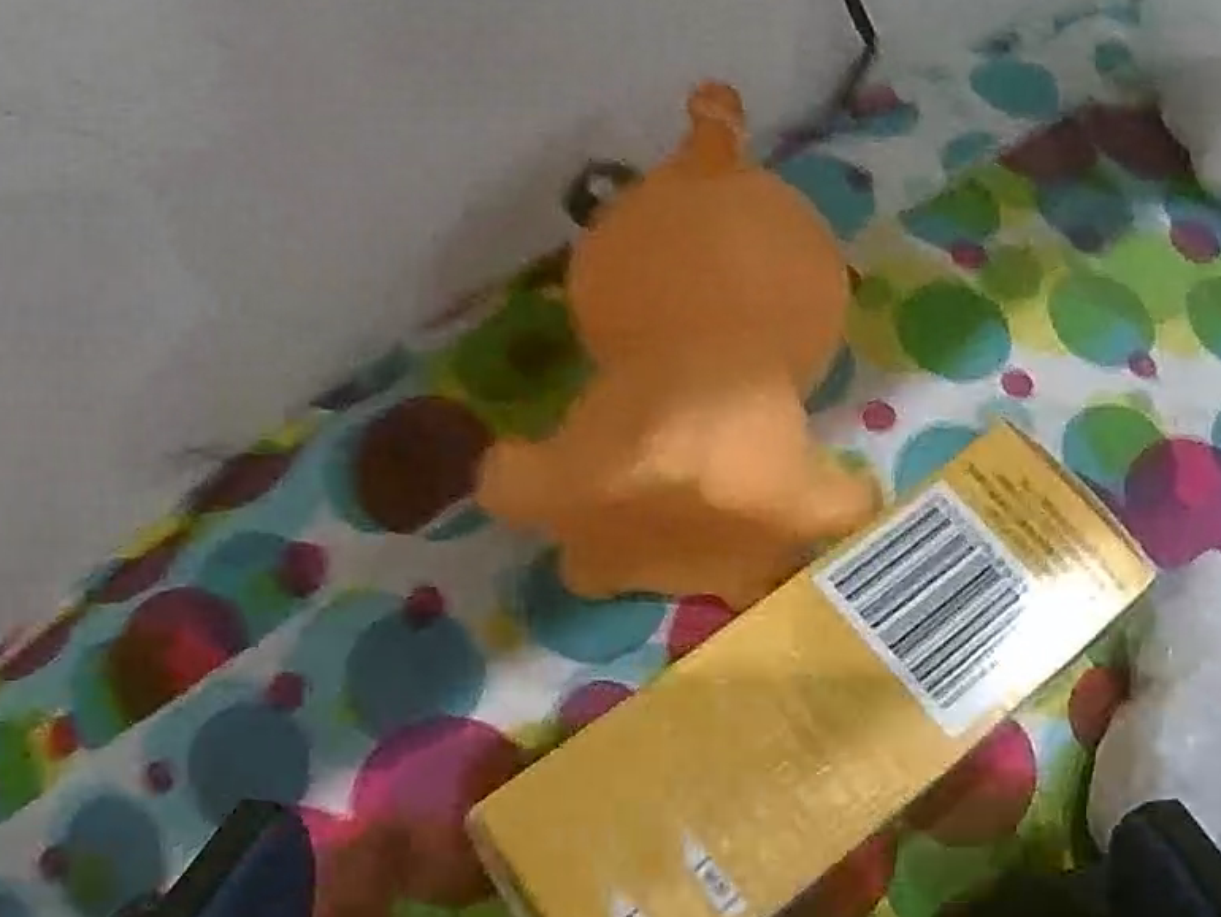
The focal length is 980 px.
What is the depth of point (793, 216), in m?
0.150
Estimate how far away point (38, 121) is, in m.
0.103
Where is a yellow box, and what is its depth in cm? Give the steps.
Position in the image: (809, 706)
Edges: (737, 614), (897, 825)
Apparent size = √((897 − 737)² + (825 − 614)²) = 265 px
Actual size ≈ 3.0 cm
Depth = focal length × actual size ÷ apparent size = 980 × 3.0 ÷ 265 = 11.1 cm
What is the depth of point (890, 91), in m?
0.222
